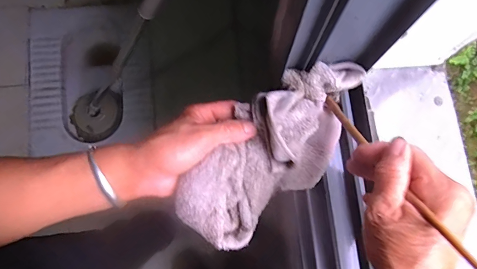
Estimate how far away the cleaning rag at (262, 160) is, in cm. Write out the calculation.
Edges: (353, 62), (215, 247)
Actual size ≈ 21.7 cm
Size in the image = √((353 − 215)² + (247 − 62)²) = 231 px
Focal length ≈ 360 px
Distance from the camera = focal length × actual size ÷ size in the image = 360 × 21.7 ÷ 231 = 33.8 cm
